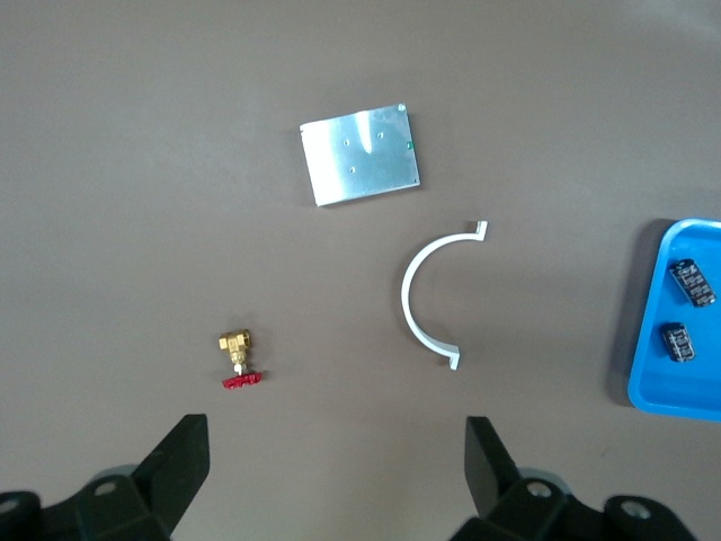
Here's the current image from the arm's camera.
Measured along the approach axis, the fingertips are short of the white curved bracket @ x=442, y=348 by 41.2 cm.
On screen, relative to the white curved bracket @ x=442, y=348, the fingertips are lower.
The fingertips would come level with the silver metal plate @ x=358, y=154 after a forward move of 38.3 cm.
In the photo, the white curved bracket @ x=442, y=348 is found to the right of the gripper.
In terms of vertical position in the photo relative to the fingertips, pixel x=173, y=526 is further down.
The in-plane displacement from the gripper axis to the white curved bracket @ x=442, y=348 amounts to 11.3 cm right and 7.2 cm down.
